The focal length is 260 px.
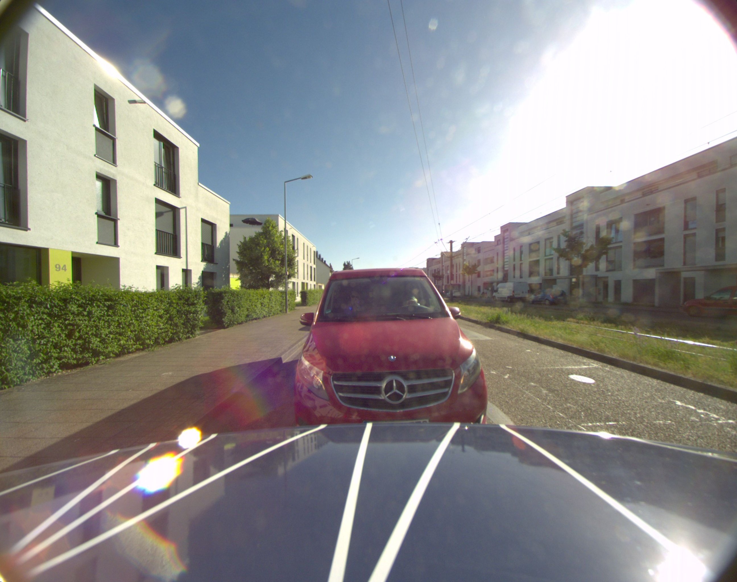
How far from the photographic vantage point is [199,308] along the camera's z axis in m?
7.83

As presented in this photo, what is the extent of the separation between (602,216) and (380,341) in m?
36.4

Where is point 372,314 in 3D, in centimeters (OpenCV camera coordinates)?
(5, 47, 585)

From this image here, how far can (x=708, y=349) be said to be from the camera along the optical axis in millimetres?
6979

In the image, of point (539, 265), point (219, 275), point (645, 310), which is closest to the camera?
point (219, 275)

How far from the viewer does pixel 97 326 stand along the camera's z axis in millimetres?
4971

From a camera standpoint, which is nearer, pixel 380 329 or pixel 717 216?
pixel 380 329

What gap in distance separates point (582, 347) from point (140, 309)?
1008 cm

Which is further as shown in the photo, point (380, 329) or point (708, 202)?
point (708, 202)

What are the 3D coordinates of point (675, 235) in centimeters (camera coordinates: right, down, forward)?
(2509, -477, 2124)

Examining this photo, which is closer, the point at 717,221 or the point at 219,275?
the point at 219,275

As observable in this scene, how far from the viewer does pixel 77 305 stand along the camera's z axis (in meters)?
4.57

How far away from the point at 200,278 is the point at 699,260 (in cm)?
3469

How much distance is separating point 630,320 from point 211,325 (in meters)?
19.1

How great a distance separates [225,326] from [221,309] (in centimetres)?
72

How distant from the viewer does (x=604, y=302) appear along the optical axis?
24931 millimetres

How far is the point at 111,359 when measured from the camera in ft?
17.4

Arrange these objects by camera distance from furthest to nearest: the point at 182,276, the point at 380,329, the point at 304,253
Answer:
the point at 304,253, the point at 182,276, the point at 380,329

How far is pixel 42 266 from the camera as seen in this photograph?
7144 millimetres

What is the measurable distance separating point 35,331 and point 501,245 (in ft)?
177

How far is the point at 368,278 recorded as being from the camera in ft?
14.1

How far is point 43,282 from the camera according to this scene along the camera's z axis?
7.16m

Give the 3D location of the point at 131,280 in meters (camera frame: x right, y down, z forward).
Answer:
(-8.96, -0.50, 9.72)
